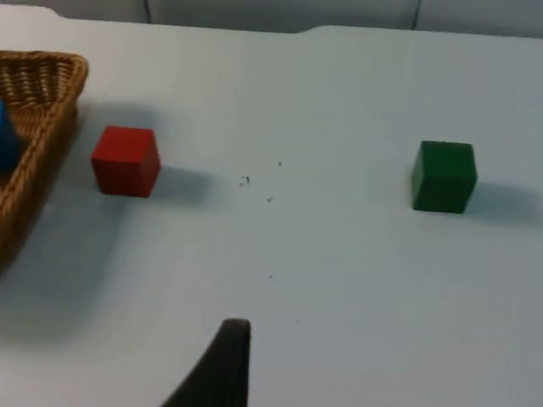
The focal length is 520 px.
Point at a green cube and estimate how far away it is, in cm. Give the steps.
Location: (443, 175)
Opposite edges: (441, 212), (447, 142)
Apparent span = √((447 − 441)² + (212 − 142)²) = 70 px
True span ≈ 6.8 cm
Distance = focal length × true span / apparent span = 520 × 6.8 / 70 = 50.5 cm
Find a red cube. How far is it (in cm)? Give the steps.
Location: (125, 160)
Opposite edges: (90, 158), (160, 164)
Apparent span = √((160 − 90)² + (164 − 158)²) = 70 px
True span ≈ 7.3 cm
Distance = focal length × true span / apparent span = 520 × 7.3 / 70 = 54.2 cm
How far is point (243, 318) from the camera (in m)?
0.437
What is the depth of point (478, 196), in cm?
52.5
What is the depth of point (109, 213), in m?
0.518
